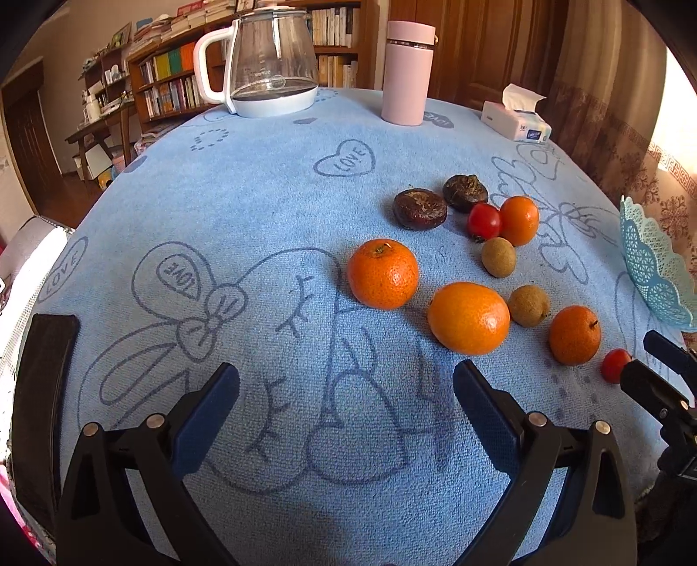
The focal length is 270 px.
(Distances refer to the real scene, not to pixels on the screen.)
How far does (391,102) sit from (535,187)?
0.222 m

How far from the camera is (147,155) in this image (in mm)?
248

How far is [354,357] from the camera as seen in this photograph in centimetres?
12.6

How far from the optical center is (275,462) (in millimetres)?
93

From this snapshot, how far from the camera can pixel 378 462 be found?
9.6cm

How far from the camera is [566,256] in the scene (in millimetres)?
184

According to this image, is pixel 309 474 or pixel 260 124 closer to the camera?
pixel 309 474

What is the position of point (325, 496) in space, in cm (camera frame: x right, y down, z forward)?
(-0.8, 8.6, 8.6)

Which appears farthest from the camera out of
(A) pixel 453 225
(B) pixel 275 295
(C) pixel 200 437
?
(A) pixel 453 225

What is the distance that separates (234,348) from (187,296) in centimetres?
4.9

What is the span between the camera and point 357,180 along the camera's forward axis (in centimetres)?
22.3

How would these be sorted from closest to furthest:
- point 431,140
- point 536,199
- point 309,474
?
point 309,474
point 536,199
point 431,140

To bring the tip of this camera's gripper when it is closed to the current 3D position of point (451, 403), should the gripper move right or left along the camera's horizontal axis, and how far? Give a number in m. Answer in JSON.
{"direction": "right", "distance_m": 0.051}

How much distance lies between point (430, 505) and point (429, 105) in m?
0.552

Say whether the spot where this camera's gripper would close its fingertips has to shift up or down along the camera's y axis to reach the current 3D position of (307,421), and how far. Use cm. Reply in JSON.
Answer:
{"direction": "down", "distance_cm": 2.4}

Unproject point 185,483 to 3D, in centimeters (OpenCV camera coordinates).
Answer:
(-7.2, 8.8, 7.9)

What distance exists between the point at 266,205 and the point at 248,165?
75 millimetres

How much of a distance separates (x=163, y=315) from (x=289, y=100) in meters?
0.349

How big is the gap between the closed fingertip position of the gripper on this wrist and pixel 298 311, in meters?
0.035

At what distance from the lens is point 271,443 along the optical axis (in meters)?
0.098

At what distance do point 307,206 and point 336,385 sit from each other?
5.32 inches

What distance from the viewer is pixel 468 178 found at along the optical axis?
19.7cm

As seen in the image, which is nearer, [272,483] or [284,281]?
[272,483]

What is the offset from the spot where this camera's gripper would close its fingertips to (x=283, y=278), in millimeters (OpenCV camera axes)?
(-36, -40, 24)

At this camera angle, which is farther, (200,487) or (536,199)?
(536,199)

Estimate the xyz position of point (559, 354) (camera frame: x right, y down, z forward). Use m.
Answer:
(0.129, 0.041, 0.120)

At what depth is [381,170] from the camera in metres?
0.236
